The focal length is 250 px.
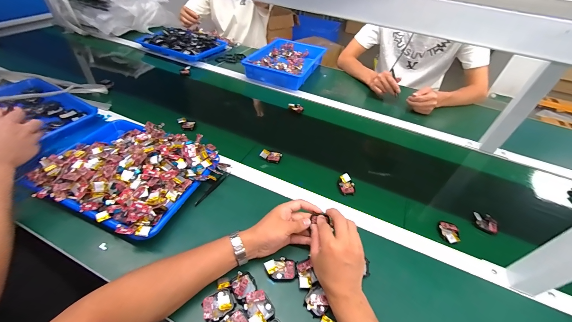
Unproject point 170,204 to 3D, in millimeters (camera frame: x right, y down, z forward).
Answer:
(-227, 85, 481)

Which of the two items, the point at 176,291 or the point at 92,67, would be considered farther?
the point at 92,67

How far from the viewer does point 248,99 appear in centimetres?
152.3

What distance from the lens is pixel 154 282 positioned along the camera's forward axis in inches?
13.54

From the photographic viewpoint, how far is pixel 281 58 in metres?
1.075

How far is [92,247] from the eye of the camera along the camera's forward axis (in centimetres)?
43.2

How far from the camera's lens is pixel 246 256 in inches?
16.26

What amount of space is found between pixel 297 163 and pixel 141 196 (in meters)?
0.348

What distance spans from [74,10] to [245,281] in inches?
50.92

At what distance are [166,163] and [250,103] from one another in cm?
109.7

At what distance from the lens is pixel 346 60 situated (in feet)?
3.419

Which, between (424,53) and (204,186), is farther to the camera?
(424,53)

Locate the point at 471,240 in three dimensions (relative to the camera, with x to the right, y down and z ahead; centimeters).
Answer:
(38.0, 16.4, 50.4)

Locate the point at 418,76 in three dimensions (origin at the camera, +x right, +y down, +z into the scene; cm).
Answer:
(56.6, -35.9, 104.8)

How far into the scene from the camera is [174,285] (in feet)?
1.175

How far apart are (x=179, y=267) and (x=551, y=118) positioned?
2.760m

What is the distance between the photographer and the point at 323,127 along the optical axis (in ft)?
4.603

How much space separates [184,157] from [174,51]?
0.680 meters

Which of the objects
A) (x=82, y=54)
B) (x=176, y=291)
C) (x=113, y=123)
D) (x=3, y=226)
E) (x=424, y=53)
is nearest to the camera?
(x=176, y=291)

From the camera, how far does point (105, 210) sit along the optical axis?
454 mm

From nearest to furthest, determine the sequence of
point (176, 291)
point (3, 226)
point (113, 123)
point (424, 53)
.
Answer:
point (176, 291)
point (3, 226)
point (113, 123)
point (424, 53)

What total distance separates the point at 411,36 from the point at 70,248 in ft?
3.825

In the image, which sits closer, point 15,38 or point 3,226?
point 3,226
